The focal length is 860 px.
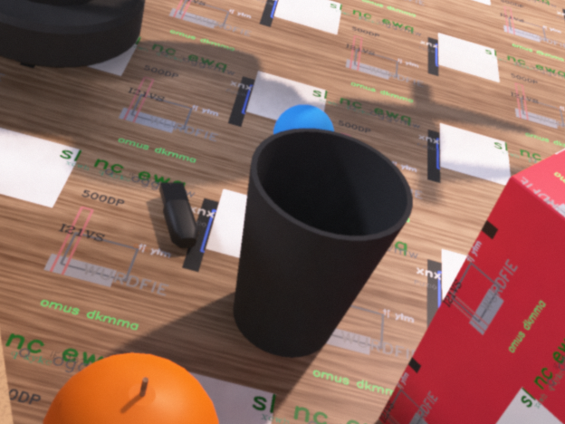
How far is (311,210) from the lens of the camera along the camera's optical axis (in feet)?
1.602

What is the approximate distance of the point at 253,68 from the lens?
27.08 inches

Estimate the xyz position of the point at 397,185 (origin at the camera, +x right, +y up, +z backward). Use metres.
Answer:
(0.060, 0.014, -0.448)

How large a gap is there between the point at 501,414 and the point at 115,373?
17.6 cm

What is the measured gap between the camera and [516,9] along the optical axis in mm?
895

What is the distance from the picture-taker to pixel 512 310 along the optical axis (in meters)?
0.369

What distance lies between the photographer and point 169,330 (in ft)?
1.550

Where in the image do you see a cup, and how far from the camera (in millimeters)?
(302, 260), 415 millimeters

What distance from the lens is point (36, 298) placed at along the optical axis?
46.7 centimetres

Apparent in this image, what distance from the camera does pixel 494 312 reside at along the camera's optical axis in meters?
0.377

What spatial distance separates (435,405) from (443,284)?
0.142m

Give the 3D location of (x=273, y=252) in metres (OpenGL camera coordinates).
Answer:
(-0.004, -0.020, -0.421)

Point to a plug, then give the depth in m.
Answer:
[178, 215], 0.521 m

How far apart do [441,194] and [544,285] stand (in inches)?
10.87

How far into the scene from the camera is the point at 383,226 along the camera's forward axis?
0.456m
